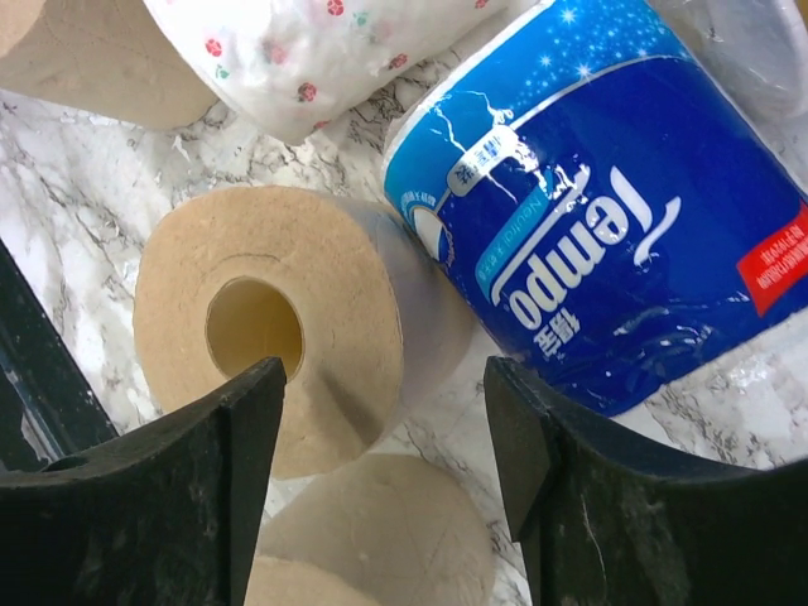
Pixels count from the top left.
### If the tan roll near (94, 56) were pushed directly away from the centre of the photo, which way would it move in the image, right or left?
Left

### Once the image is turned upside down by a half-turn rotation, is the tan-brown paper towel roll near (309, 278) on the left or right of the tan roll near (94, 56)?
Left

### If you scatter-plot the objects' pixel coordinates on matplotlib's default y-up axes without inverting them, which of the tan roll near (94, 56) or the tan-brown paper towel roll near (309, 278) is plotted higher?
The tan-brown paper towel roll

